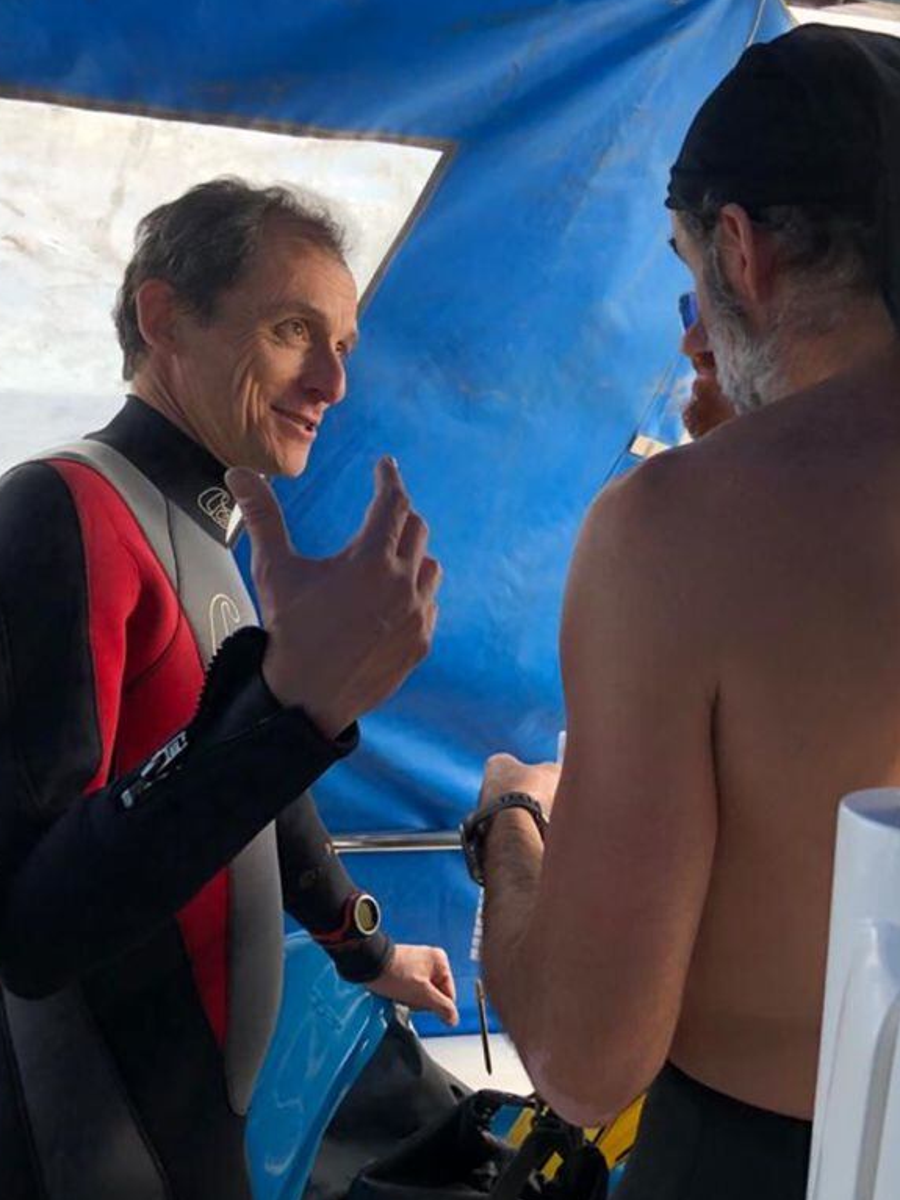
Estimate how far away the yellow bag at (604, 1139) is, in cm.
195.8
